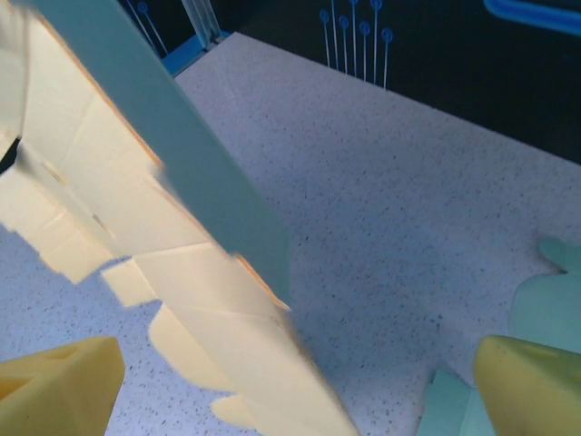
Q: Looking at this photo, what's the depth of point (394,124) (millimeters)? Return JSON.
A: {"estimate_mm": 500}
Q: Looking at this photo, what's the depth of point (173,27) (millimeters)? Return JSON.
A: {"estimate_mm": 715}
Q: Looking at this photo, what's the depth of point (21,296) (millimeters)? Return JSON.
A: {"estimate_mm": 471}
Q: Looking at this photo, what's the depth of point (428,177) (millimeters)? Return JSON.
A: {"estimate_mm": 445}
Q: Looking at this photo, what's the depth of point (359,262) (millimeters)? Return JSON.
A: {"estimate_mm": 403}
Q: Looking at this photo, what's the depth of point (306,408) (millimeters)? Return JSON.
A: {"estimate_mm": 213}
